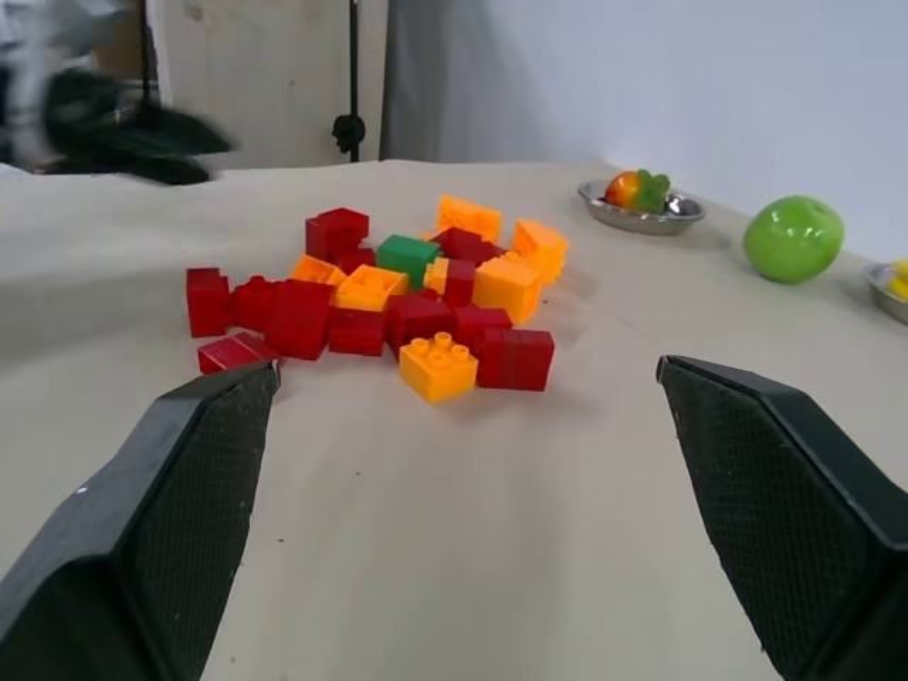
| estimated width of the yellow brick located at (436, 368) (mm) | 39 |
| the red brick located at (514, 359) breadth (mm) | 41 |
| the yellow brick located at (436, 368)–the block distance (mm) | 122 |
